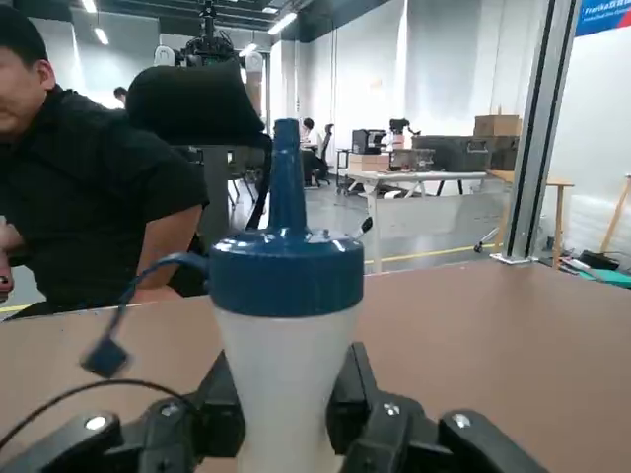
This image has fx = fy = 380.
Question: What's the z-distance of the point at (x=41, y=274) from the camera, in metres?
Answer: About 0.80 m from the camera.

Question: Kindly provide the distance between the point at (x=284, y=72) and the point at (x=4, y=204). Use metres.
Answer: About 5.30 m apart.

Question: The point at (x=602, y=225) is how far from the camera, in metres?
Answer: The depth is 2.90 m.

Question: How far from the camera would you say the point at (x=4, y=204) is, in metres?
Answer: Somewhere near 0.79 m.

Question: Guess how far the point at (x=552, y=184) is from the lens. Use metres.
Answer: I'd estimate 2.18 m.

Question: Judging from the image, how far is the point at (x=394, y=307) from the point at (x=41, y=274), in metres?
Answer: I'd say 0.76 m.

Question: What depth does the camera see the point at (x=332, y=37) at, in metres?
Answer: Close to 5.54 m.

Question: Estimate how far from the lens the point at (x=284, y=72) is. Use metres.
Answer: About 5.53 m.

